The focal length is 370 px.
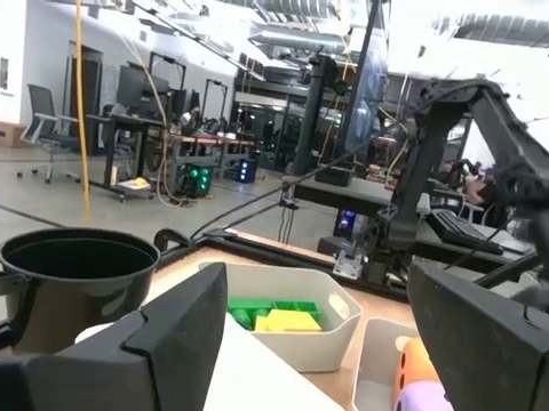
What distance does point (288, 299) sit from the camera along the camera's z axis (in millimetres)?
560

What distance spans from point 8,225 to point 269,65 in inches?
159.51

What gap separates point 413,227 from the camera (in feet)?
2.295

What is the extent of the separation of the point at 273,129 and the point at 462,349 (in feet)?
18.688

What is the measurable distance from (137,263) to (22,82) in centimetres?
610.1

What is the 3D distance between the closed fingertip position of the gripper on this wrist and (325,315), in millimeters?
447

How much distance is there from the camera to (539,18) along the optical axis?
4134mm

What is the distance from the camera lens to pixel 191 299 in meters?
0.079

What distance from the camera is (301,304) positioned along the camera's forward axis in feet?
1.770

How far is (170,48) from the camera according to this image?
5558 mm

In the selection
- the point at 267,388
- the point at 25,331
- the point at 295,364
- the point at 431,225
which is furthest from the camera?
the point at 431,225

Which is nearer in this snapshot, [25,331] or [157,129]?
[25,331]

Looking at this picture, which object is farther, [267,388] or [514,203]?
[514,203]

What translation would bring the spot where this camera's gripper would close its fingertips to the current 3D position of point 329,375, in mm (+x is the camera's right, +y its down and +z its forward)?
(56, 188, 340)

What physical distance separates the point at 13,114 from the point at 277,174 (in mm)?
3892

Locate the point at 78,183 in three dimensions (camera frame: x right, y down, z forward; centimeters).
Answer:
(-245.8, -27.9, 466.9)

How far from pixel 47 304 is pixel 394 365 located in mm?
377

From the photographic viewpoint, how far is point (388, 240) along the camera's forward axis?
2.314 ft

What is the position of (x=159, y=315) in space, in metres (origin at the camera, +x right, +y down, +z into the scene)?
(-0.022, 0.021, 0.072)

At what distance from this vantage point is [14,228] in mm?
2956

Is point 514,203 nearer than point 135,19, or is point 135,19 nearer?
point 514,203

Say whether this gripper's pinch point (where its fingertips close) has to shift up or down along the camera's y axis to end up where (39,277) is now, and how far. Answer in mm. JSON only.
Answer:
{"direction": "down", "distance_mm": 41}

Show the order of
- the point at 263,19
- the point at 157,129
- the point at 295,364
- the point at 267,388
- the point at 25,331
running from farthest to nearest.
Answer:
the point at 263,19, the point at 157,129, the point at 295,364, the point at 25,331, the point at 267,388

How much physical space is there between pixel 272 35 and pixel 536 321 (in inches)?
233.88

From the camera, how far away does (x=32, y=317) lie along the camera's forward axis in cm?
33.0

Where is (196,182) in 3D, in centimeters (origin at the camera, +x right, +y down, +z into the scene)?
(-101.6, -30.3, 484.5)

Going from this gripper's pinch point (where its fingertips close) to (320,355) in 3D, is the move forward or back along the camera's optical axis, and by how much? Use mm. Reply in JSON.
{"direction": "forward", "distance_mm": 326}
